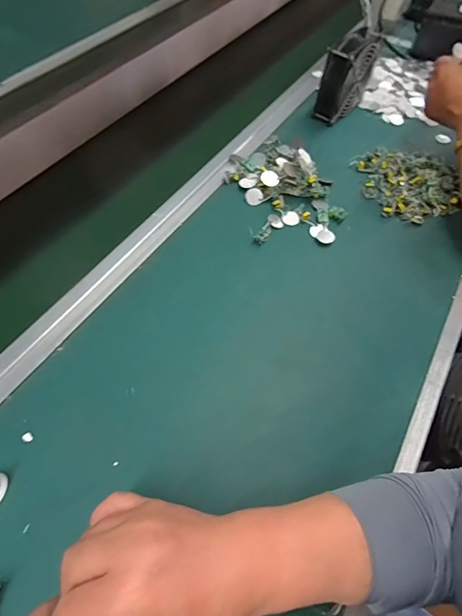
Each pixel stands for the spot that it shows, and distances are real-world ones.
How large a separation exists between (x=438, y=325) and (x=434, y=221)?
187 mm

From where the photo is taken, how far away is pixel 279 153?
606mm

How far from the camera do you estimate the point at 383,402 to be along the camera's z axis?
0.42 metres

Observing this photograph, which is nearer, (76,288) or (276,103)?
(76,288)

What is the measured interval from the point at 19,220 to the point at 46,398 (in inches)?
9.87

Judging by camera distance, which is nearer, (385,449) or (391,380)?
(385,449)

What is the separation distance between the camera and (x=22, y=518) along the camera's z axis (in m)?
0.33

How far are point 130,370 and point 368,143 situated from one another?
1.903 feet

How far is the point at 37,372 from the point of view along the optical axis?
1.324ft

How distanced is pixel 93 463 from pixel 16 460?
0.237ft

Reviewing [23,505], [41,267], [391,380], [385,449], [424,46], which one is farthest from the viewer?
[424,46]

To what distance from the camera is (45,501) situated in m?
0.34

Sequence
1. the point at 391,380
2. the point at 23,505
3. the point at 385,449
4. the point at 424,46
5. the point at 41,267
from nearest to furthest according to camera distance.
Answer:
the point at 23,505 < the point at 385,449 < the point at 391,380 < the point at 41,267 < the point at 424,46

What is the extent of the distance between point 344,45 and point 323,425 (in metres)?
0.62

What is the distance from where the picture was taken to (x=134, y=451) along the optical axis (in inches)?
14.59

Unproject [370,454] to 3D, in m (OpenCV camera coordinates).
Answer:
(0.138, 0.146, 0.382)

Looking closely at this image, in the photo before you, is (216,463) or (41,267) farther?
(41,267)

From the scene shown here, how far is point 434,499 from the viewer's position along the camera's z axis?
11.65 inches

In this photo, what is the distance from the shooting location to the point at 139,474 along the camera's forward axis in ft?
1.19

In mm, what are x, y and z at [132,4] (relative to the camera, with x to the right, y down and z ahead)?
(-276, -844, 1055)

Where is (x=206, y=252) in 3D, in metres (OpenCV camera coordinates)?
(-0.034, -0.074, 0.513)

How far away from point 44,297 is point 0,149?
19.8cm

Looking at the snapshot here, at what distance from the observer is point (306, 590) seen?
9.83 inches
